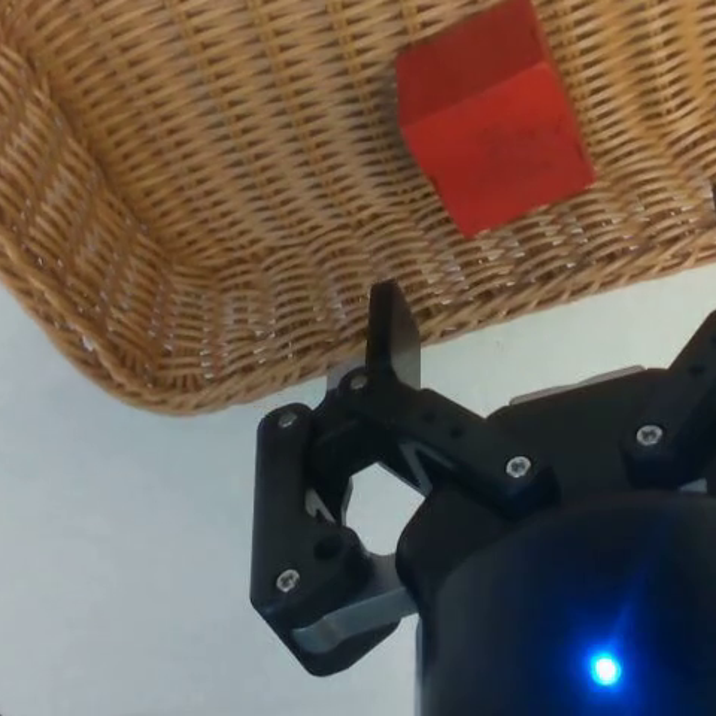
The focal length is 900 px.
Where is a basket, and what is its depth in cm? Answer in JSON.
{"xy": [145, 224], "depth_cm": 35.7}
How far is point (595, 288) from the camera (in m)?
0.336
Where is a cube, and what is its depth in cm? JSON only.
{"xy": [491, 115], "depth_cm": 28.3}
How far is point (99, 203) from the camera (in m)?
0.338
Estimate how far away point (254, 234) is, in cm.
36.5
